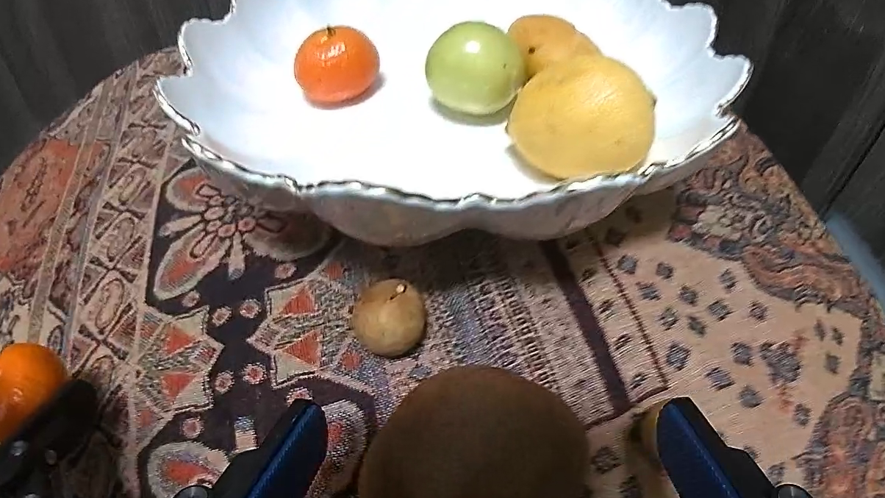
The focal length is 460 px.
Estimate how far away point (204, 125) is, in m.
0.156
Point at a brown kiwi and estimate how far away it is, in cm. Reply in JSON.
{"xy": [474, 476], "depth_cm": 9.6}
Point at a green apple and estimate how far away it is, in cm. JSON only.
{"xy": [474, 68], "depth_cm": 19.2}
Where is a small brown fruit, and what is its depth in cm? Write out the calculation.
Location: (387, 318)
Opposite edges: (389, 279), (389, 357)
Size in the image = 357 - 279 = 78 px
Real size: about 2.7 cm
Depth = focal length * real size / size in the image = 460 * 2.7 / 78 = 15.9 cm
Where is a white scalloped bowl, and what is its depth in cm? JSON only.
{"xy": [411, 200], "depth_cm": 11.3}
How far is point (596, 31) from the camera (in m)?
0.251
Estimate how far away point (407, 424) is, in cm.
10.8
